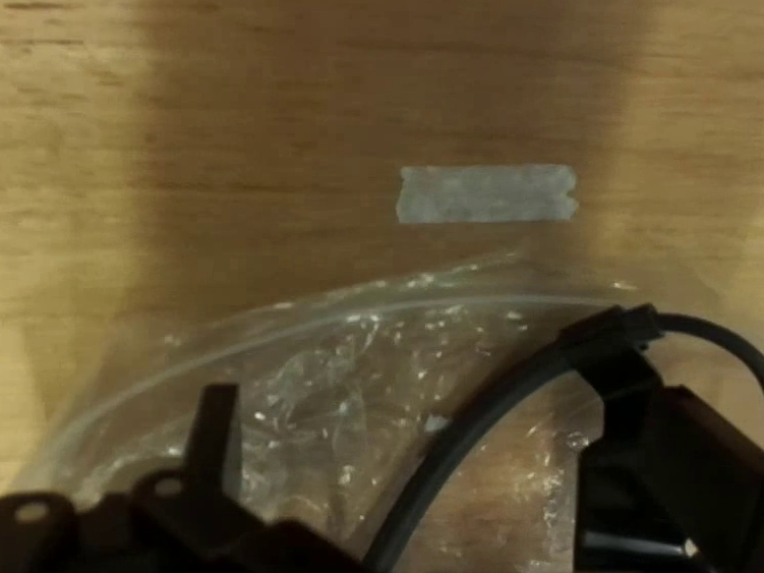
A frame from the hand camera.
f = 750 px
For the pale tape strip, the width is 1.3 cm.
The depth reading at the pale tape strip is 16.9 cm.
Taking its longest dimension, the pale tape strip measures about 4.0 cm.
